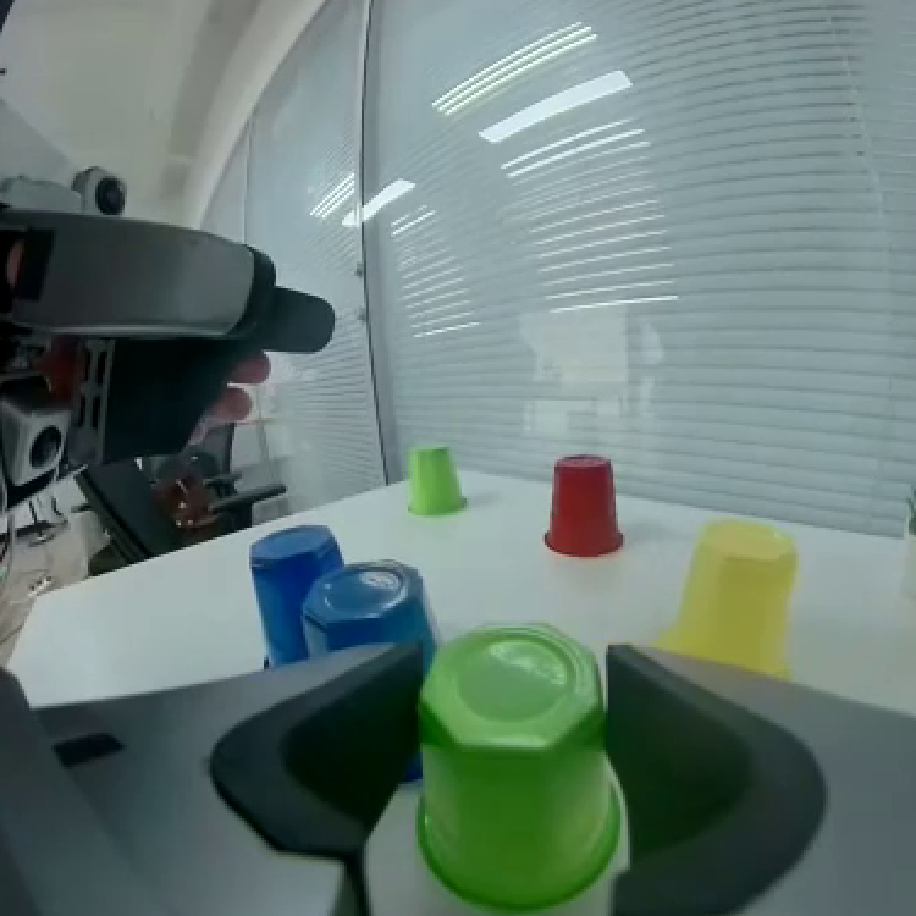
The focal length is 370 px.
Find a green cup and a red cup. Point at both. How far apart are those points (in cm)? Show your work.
Green cup: pixel (514, 809), depth ≈ 6.7 cm
Red cup: pixel (582, 501), depth ≈ 30.4 cm
Offset across the image ≈ 7.9 cm
Depth offset = 30.4 - 6.7 = 23.7 cm
Straight-line distance = √(offset across the image² + depth offset²) = √(7.9² + 23.7²) = 25.0 cm
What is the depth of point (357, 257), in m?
0.756
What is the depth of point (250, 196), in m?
1.222
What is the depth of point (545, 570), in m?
0.296
